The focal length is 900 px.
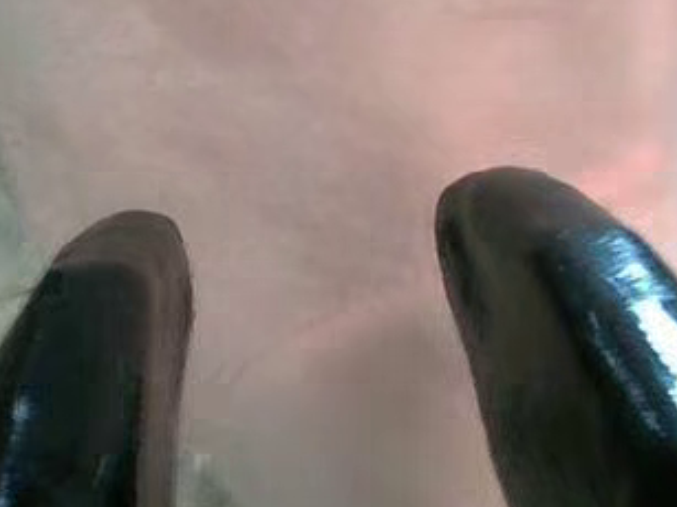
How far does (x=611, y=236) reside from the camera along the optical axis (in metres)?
0.074

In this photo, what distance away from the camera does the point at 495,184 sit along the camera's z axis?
0.300ft

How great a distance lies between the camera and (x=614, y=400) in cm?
6.4

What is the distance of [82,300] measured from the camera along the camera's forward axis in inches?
2.66

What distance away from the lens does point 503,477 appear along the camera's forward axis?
82 millimetres
